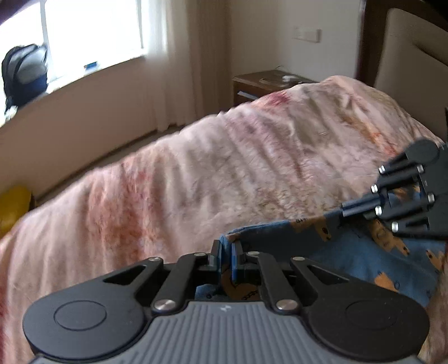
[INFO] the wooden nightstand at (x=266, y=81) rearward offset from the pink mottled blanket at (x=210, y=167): 64.2 centimetres.
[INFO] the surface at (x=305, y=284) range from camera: 7.6 centimetres.
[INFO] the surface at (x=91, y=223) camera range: 20.2 centimetres.
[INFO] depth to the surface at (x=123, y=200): 22.6 centimetres.
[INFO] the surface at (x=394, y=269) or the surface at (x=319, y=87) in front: The surface at (x=394, y=269).
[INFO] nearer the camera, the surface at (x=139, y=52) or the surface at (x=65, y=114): The surface at (x=65, y=114).
